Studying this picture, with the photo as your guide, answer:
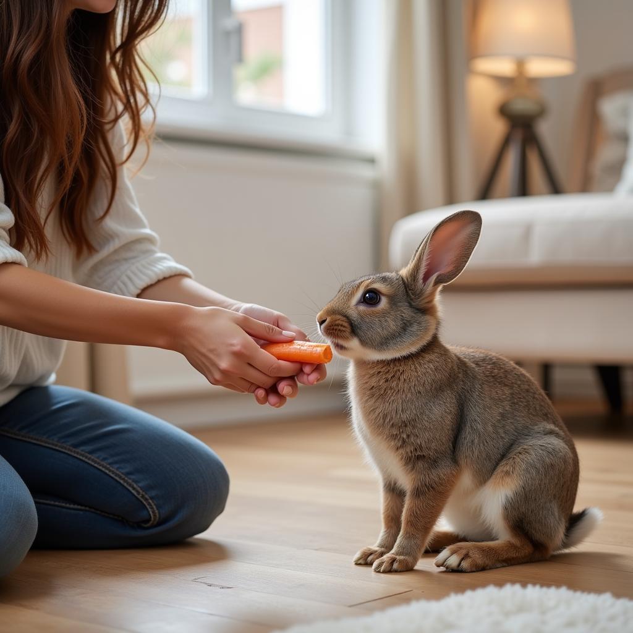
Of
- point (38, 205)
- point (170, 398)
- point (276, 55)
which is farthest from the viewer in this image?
point (276, 55)

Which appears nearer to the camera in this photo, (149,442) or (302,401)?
(149,442)

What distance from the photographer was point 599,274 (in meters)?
2.65

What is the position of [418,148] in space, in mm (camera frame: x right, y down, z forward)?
(388, -636, 3676)

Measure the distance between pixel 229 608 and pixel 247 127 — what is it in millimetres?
2300

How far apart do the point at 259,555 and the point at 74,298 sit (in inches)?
19.2

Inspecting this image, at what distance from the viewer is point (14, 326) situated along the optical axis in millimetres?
1330

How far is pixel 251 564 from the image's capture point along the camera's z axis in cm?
142

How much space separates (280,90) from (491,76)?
1006mm

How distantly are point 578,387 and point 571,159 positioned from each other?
3.13 ft

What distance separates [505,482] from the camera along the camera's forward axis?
1343 millimetres

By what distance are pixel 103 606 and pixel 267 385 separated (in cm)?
36

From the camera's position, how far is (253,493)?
2031 mm

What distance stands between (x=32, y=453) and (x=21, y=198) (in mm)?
412

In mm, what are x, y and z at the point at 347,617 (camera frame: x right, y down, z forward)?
(36, 344, 1108)

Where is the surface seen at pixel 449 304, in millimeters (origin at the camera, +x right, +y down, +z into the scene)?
(410, -37, 2998)

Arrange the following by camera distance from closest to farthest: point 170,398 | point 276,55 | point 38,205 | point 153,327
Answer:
1. point 153,327
2. point 38,205
3. point 170,398
4. point 276,55

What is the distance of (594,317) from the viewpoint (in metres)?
2.71

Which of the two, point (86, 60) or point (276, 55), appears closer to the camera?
point (86, 60)

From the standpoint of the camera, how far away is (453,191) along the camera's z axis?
3.76m

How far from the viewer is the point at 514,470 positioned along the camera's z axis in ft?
4.41

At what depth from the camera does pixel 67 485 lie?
1558 millimetres

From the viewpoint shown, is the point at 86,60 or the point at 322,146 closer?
the point at 86,60
